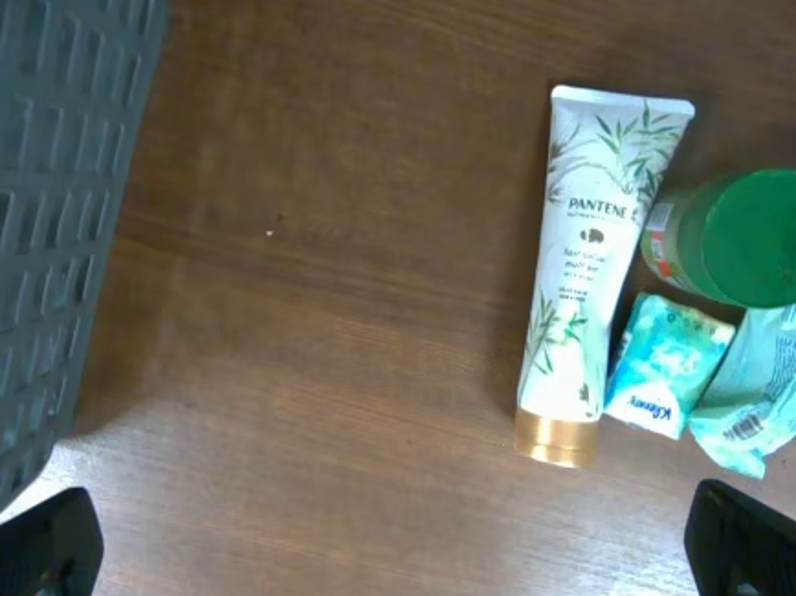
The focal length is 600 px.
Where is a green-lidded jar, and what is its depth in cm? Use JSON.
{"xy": [745, 233], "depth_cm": 27.5}
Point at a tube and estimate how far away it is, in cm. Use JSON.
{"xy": [619, 131], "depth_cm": 32.7}
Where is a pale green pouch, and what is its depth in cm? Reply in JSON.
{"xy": [793, 343], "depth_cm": 33.7}
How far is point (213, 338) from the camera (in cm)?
38.1
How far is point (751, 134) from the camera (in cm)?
34.8
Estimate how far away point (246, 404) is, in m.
0.387
